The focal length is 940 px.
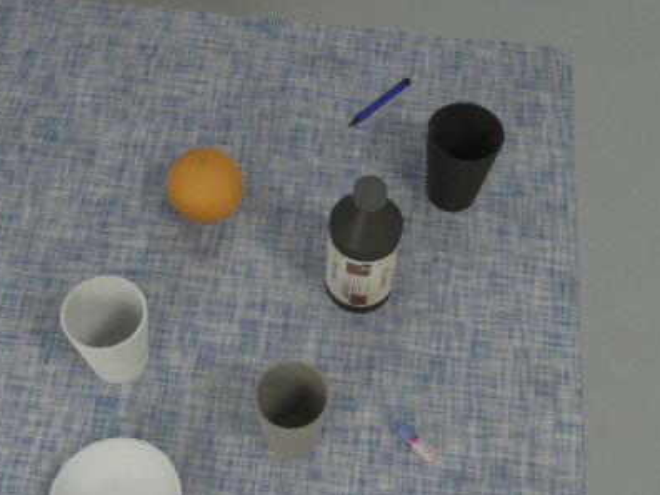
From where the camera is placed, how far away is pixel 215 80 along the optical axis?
43.48 inches

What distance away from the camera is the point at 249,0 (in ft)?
6.90

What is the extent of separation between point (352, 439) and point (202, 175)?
299mm

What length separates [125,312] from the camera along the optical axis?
88.6 cm

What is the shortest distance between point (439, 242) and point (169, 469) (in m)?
0.37

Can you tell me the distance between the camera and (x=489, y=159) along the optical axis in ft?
3.05

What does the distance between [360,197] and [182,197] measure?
21.7cm

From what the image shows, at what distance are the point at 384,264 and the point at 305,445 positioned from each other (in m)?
0.18

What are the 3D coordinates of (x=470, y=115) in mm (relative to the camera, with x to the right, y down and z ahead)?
(144, -135, 976)

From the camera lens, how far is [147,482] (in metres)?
0.84

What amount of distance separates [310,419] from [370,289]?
138 mm

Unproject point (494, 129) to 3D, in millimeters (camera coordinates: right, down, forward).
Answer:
(166, -120, 964)

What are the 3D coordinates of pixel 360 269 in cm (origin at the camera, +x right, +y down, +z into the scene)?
(2.9, 2.0, 87.3)

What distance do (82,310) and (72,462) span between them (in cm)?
13.8

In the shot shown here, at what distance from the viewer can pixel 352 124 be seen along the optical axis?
1.07 meters

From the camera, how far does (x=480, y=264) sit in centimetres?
98.2

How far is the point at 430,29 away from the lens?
207.7 cm

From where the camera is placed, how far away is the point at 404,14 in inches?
82.60
